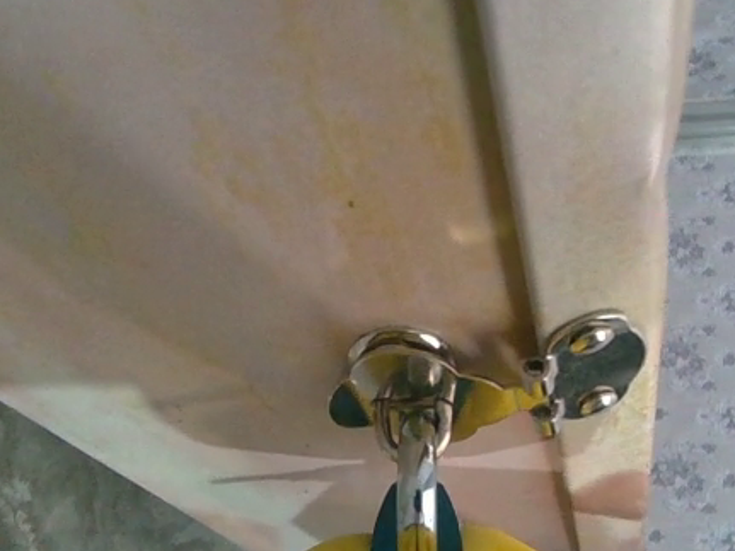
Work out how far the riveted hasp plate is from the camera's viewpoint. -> The camera is 3.2 inches from the riveted hasp plate.
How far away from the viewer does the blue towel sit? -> I'd need a view that shows the blue towel, and this one doesn't.
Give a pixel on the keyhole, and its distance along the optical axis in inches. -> I don't see any keyhole in this image.
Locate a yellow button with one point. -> No yellow button in view, so I can't say.
